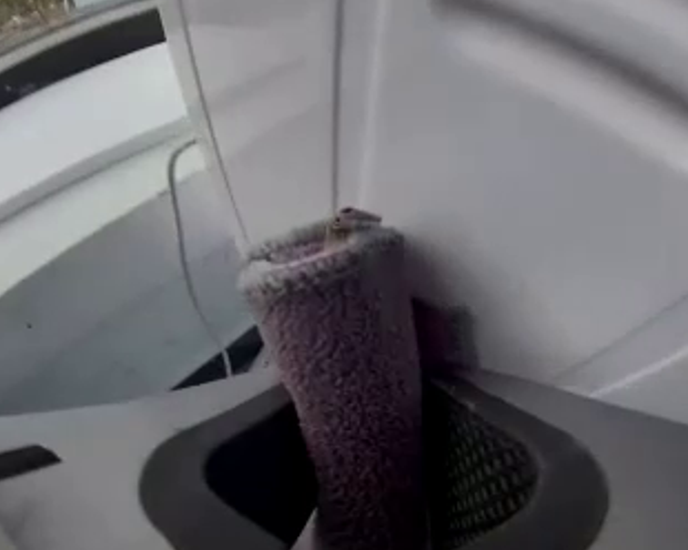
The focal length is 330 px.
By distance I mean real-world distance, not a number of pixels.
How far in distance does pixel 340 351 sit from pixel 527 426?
0.118 feet

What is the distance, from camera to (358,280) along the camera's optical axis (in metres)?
0.056

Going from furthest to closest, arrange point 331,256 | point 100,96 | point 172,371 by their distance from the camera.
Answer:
point 172,371
point 100,96
point 331,256

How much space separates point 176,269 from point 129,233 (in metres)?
0.065

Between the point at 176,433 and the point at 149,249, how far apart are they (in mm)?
259

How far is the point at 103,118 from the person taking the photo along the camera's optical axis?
10.53 inches

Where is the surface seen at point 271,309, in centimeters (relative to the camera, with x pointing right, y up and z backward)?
(-1.2, -0.6, -5.7)

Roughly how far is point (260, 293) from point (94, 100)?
381mm

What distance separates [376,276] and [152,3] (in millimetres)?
539

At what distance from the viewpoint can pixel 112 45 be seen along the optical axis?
0.321m

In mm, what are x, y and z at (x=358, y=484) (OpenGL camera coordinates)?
(2, -45, -69)

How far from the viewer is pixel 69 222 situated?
0.732ft

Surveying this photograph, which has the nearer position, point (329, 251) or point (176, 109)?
point (329, 251)

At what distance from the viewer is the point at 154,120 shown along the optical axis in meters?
0.265

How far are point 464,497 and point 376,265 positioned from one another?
0.058 metres

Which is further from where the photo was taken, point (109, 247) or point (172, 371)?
point (172, 371)

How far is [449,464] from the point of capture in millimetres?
73

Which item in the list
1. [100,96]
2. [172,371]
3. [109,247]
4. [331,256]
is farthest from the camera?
[172,371]

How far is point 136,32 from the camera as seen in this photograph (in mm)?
330

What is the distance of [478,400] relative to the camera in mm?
65

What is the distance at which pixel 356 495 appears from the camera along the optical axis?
0.231 feet

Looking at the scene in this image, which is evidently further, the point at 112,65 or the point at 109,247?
the point at 112,65

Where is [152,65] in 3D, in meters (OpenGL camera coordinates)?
(-0.235, 0.233, -0.321)
